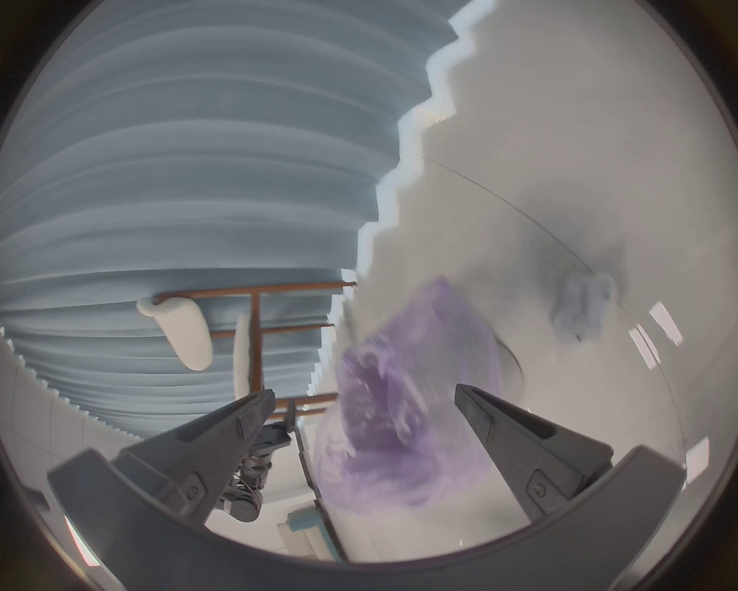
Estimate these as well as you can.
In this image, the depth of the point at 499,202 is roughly 288mm.
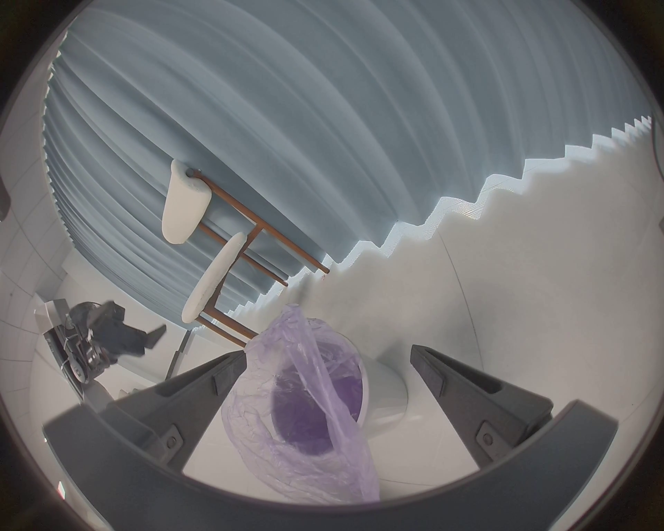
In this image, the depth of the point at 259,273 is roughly 1044mm.
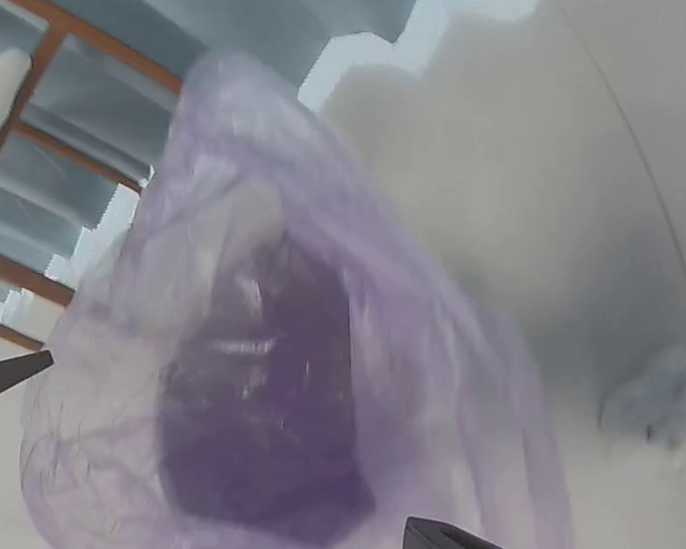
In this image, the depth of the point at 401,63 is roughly 648mm.
